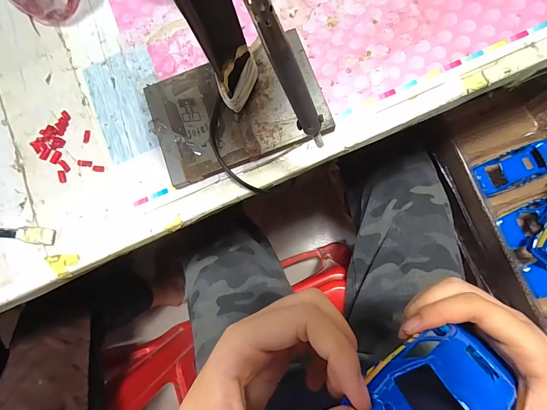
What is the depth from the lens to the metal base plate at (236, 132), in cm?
26.4
